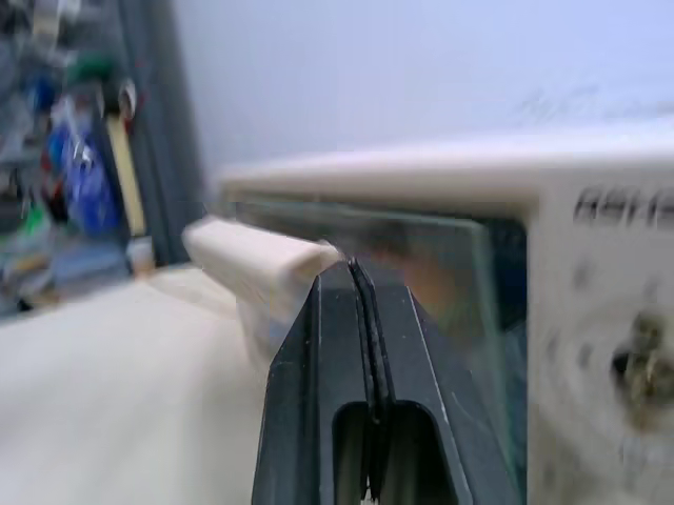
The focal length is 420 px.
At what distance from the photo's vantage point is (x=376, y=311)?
0.070 m

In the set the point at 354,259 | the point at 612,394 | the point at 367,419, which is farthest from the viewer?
the point at 612,394

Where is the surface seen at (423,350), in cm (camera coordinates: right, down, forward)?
(1.4, 1.5, 6.4)

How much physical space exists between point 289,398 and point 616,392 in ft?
0.347

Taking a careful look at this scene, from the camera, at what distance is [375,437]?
60 mm

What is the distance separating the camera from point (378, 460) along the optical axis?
62 mm

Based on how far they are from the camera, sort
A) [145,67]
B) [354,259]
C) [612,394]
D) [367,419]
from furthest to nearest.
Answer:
[145,67]
[612,394]
[354,259]
[367,419]

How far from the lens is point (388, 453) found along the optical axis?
61 millimetres

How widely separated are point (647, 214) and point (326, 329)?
88 millimetres

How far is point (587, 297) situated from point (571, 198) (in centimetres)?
2.9

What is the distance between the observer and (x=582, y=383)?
4.92 inches

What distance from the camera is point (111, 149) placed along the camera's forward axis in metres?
0.968

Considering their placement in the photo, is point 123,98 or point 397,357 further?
point 123,98

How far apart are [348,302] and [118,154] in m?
1.032

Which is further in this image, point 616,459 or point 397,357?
point 616,459

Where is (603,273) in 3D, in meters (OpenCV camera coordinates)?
(0.074, 0.006, 0.112)

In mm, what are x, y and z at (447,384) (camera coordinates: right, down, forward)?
(17, 19, 61)

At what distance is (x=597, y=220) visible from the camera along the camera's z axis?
0.111m

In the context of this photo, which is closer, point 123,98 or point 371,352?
point 371,352

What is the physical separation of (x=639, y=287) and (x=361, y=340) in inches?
3.38

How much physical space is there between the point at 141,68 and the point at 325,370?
1.030 m

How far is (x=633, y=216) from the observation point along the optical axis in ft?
0.340

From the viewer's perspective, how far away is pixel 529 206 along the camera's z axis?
0.413 feet
